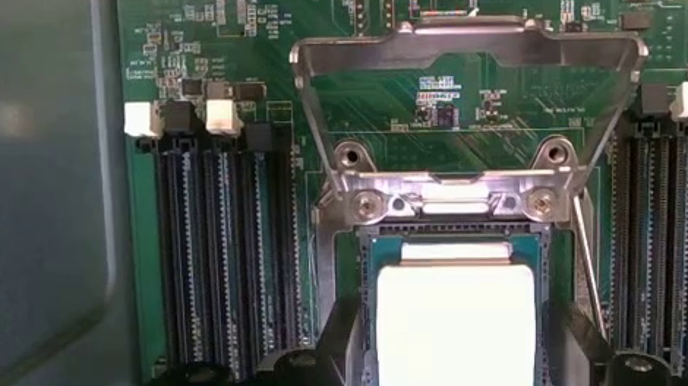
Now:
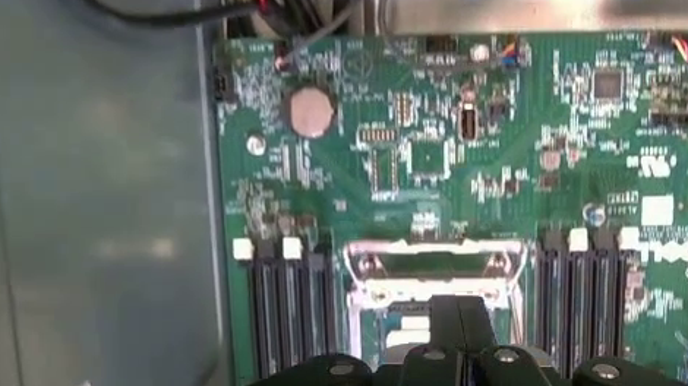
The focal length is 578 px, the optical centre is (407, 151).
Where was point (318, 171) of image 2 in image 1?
[270, 10]
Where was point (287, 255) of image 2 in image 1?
[213, 128]
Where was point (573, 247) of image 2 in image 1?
[686, 110]
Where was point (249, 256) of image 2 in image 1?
[153, 134]
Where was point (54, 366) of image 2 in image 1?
out of view
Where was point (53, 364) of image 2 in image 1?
out of view
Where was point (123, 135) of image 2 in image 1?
out of view
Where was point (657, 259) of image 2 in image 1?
out of view
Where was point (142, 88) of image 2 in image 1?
out of view
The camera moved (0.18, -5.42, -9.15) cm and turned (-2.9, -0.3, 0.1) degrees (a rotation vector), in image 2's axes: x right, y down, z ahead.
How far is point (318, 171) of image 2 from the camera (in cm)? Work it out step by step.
In image 1: (270, 10)
Lens distortion: small
Without the rotation = (270, 10) rotated by (2.9, 0.3, -0.1) degrees = (271, -21)
Parallax in y = -21 - 171 = -192 px
Pixels from centre = -21 - 151 = -172 px
Depth = (focal length · move down - pixels from centre · move ahead) / parallax = (578 · (-5.42) - (-172) · (-9.15)) / (-192) = (-3132.76 - 1573.8) / (-192) = -4706.56 / (-192) = 24.5 cm
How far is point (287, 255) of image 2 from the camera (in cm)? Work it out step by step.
In image 1: (213, 128)
Lens distortion: small
Without the rotation = (213, 128) rotated by (2.9, 0.3, -0.1) degrees = (216, 99)
Parallax in y = 99 - 255 = -156 px
Pixels from centre = 99 - 151 = -52 px
Depth = (focal length · move down - pixels from centre · move ahead) / parallax = (578 · (-5.42) - (-52) · (-9.15)) / (-156) = (-3132.76 - 475.8) / (-156) = -3608.56 / (-156) = 23.1 cm
